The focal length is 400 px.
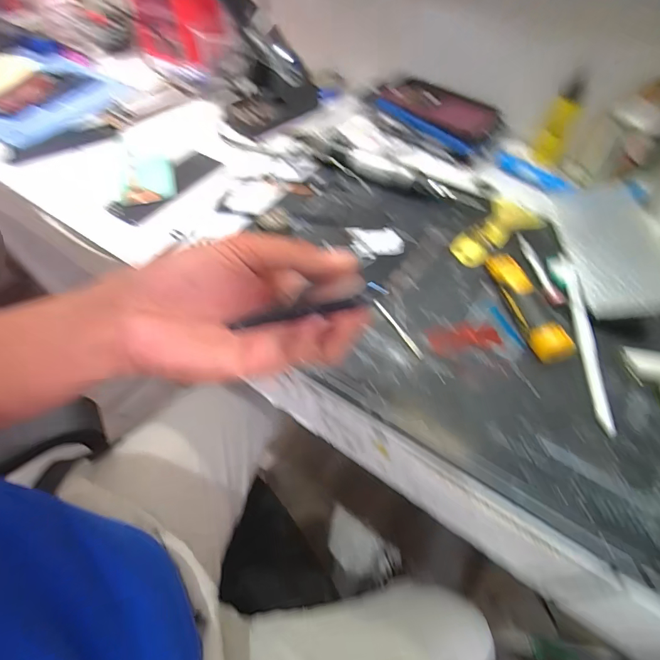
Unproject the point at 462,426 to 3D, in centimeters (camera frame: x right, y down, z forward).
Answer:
(11.3, 8.2, 33.7)

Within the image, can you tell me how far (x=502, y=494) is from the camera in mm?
305

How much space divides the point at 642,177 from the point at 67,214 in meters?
0.764

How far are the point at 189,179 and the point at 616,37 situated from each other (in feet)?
1.807

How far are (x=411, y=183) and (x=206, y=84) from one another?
42.8 centimetres

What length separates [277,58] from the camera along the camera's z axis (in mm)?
552

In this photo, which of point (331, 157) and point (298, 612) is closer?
point (298, 612)

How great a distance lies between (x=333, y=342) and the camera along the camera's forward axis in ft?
0.722

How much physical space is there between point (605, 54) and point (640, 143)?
113 millimetres

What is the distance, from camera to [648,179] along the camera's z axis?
0.476 metres

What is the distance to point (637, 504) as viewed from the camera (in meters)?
0.297

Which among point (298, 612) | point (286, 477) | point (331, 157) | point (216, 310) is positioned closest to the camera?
point (216, 310)

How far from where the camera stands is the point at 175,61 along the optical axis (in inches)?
28.90

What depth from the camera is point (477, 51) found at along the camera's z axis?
1.848ft

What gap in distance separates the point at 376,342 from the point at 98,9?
96.7 centimetres

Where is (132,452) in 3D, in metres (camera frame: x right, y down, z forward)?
(-0.255, 0.158, 0.511)

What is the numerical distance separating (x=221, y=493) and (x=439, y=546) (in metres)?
0.684

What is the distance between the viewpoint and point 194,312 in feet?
0.686

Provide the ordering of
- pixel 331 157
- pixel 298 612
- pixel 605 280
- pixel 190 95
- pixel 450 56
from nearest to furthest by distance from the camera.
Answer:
pixel 605 280 < pixel 298 612 < pixel 331 157 < pixel 450 56 < pixel 190 95

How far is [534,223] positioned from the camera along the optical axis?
475 mm

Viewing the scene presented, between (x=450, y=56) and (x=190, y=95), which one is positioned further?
(x=190, y=95)

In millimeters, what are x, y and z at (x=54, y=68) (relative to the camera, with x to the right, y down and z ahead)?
(-508, -481, 731)

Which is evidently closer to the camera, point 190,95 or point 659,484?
point 659,484
